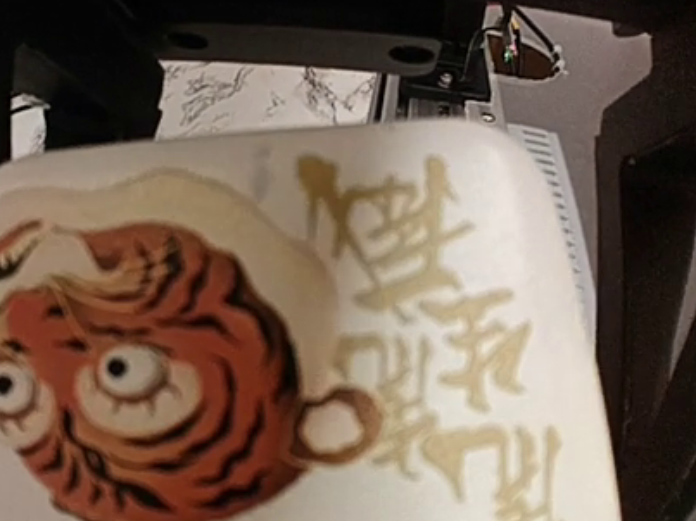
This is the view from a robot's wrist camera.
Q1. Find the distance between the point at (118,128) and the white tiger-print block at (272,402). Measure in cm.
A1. 7.4 cm

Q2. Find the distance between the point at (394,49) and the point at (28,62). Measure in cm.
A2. 5.8 cm

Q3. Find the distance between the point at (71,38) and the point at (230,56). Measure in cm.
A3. 3.4 cm

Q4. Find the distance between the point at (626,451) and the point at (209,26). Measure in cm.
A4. 9.3 cm

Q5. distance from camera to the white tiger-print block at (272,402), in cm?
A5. 4.1 cm

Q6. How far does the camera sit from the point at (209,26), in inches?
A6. 3.6 in

